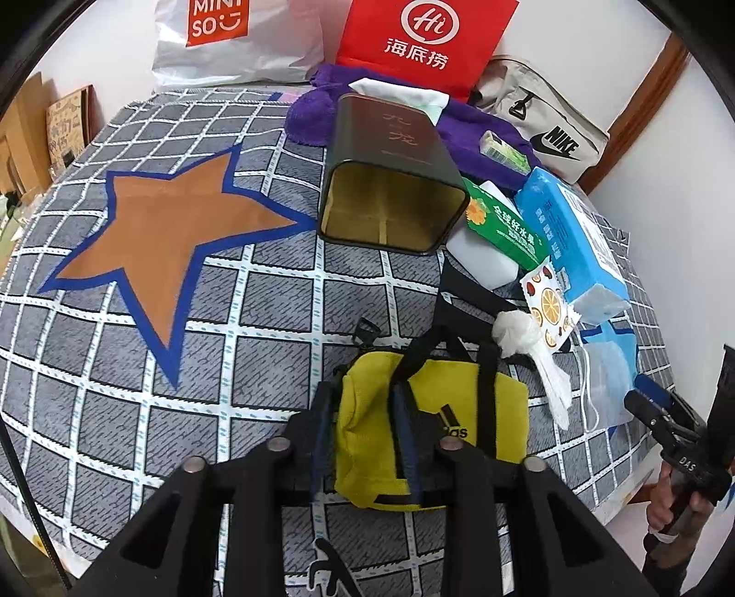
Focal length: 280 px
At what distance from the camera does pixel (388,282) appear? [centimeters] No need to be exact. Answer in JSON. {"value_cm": 17}
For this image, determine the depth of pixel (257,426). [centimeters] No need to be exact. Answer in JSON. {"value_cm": 11}
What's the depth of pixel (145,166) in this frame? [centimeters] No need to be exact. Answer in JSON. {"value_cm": 16}
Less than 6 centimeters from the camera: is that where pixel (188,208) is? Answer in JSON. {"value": false}
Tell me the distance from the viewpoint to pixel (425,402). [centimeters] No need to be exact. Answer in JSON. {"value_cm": 12}
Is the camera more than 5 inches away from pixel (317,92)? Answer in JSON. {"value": true}
